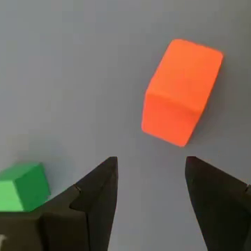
<question>How far should the end effector advance along its axis to be level with the orange block at (180,90), in centimetres? Just the number.</question>
<answer>2.1</answer>
<question>what in-plane offset gets the end effector aligned with the orange block at (180,90) in the wrist cam view
In centimetres, please. Just the number. Count right and down as positive.</question>
<answer>(+1.5, -3.2)</answer>
